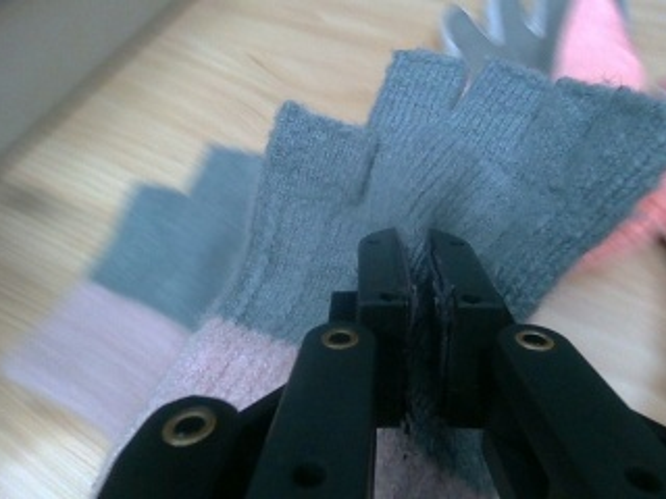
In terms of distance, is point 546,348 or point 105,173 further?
point 105,173

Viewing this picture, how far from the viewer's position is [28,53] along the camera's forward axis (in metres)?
0.278

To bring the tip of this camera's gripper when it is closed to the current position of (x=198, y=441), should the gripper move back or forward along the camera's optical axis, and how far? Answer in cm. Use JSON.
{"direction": "back", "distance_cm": 5.7}

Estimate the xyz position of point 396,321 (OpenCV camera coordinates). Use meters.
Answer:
(0.011, 0.012, 0.078)

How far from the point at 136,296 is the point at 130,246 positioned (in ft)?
0.106

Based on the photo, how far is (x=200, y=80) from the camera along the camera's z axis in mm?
317

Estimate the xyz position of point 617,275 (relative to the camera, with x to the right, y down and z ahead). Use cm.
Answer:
(13.9, 1.3, 21.0)

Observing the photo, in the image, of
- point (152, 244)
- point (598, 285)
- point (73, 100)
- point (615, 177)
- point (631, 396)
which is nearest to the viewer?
point (615, 177)

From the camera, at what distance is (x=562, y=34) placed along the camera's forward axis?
0.773 feet

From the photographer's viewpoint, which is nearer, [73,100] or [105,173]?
[105,173]

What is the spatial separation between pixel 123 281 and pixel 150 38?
0.695 ft

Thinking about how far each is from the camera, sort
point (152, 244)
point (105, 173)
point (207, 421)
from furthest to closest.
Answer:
point (105, 173) > point (152, 244) > point (207, 421)

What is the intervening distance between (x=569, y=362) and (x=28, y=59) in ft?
1.086

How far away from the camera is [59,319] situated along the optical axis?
0.238 m

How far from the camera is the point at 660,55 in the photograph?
10.94 inches

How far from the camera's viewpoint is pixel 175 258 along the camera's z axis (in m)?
0.233

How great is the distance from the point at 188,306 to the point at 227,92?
0.161 metres

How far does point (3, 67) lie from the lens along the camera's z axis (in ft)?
0.885

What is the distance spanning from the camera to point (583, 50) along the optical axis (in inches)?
8.87

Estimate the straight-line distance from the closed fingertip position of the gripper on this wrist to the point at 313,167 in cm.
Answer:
5.5

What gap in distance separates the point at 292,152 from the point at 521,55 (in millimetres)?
180

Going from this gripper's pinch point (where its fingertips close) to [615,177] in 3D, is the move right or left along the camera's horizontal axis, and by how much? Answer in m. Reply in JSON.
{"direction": "right", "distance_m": 0.050}

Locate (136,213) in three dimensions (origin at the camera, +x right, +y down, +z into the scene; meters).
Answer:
(-0.107, -0.020, 0.254)

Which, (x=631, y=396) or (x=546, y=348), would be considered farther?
(x=631, y=396)

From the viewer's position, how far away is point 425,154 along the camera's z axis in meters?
0.140

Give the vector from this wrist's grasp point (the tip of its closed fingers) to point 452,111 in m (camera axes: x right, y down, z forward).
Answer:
(0.022, -0.051, 0.032)
